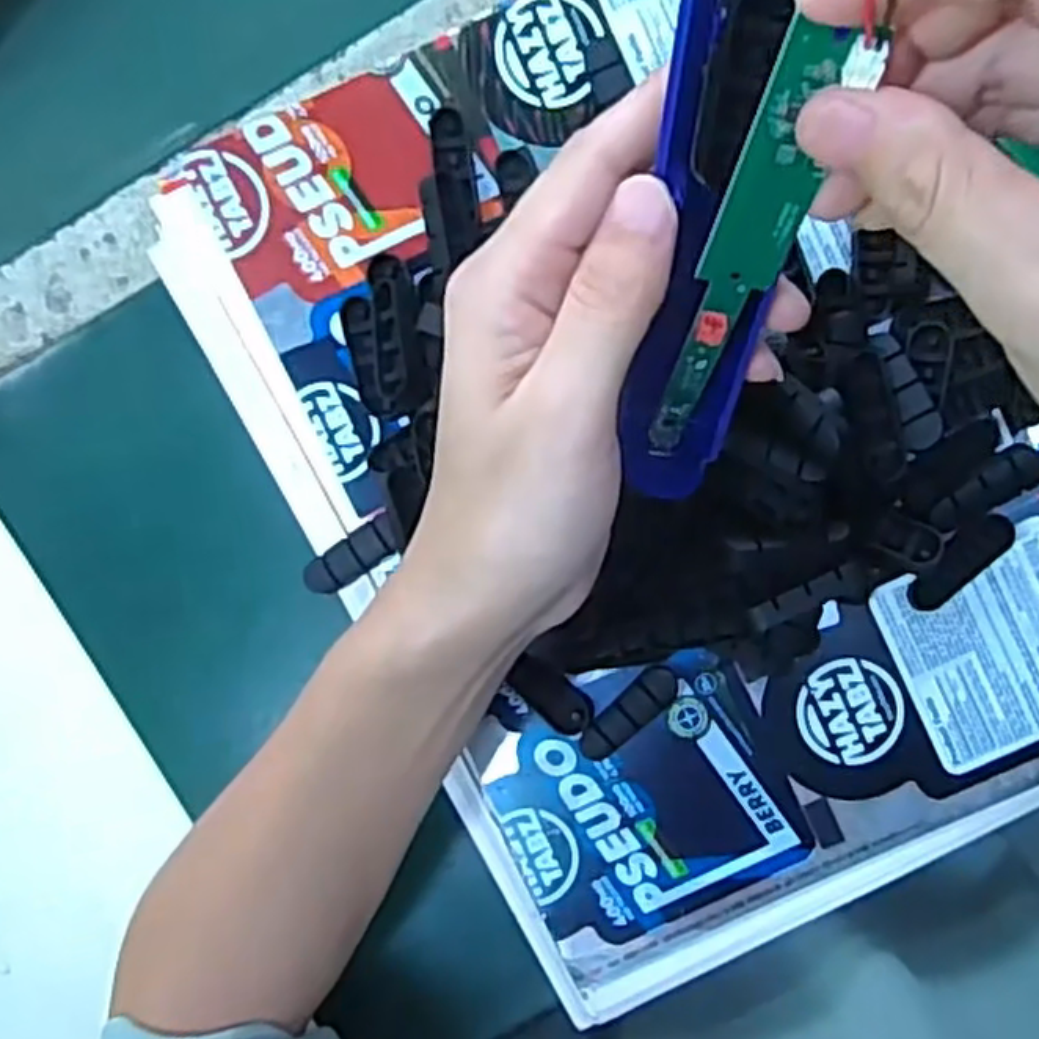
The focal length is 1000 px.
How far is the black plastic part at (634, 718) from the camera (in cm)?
40.7
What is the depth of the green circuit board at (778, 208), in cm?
24.6
